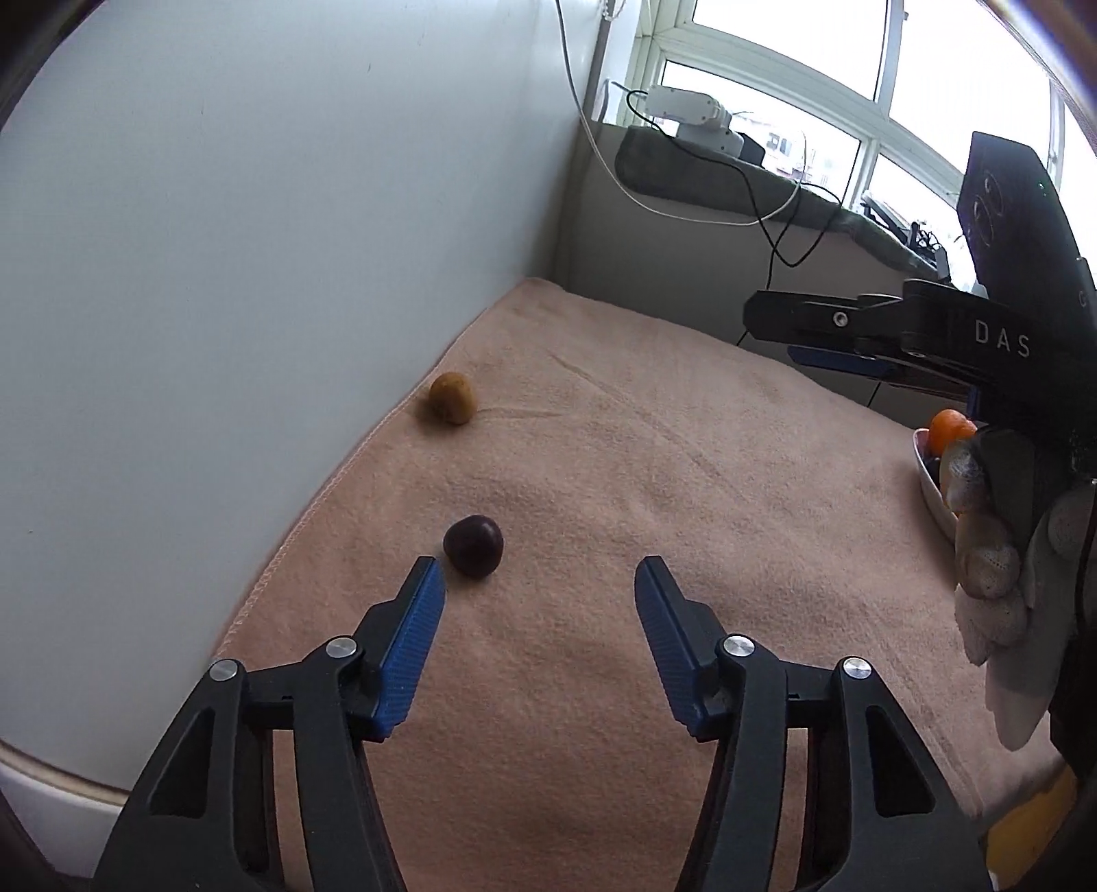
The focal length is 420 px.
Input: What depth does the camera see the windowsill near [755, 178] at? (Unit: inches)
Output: About 14.9 inches.
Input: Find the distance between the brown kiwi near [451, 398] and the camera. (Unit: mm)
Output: About 226 millimetres.
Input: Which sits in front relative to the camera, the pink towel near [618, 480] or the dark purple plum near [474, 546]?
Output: The dark purple plum.
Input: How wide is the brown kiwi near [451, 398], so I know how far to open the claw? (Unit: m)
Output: About 0.031 metres.
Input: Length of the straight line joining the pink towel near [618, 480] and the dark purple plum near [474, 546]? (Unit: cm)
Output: About 9.5 centimetres.
